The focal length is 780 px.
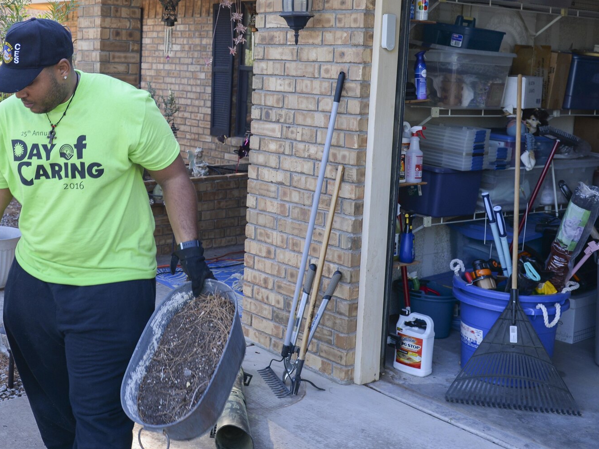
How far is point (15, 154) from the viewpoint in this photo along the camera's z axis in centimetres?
261

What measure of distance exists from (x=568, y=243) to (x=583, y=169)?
1.30m

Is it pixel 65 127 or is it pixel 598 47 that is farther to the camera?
pixel 598 47

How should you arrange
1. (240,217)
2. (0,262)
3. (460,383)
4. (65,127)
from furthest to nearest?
(240,217), (0,262), (460,383), (65,127)

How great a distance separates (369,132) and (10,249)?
10.0 ft

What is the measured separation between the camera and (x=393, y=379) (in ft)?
15.2

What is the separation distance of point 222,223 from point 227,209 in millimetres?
144

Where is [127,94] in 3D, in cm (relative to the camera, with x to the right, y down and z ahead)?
(-58, -44, 262)

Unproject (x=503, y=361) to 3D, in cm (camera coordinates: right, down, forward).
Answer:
(113, 75, 436)

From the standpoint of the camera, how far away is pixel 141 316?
8.79 feet

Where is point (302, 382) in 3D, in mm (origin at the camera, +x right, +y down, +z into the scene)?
(17, 899, 4455)

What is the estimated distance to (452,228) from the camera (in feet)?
18.7

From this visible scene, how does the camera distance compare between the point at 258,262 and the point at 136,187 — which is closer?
the point at 136,187

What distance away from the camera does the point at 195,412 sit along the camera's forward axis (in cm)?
236

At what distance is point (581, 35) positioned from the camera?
20.7 feet

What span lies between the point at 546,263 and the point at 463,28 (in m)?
1.62

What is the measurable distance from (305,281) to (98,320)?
6.76 feet

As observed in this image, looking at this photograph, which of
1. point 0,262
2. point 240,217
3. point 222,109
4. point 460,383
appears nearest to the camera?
point 460,383

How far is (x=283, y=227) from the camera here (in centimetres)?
470

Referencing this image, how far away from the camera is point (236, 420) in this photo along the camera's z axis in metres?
3.54

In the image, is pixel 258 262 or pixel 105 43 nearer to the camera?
pixel 258 262

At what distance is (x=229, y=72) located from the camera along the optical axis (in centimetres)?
913

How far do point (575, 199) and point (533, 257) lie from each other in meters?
0.53
